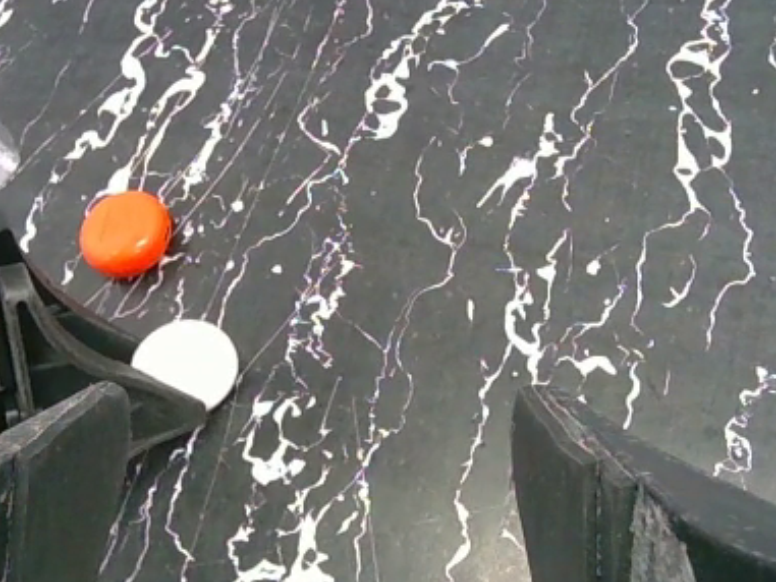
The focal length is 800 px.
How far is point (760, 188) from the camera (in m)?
0.365
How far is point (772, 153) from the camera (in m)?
0.371
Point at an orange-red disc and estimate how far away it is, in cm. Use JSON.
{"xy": [127, 224], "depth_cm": 41.9}
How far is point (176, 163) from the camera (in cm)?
45.7
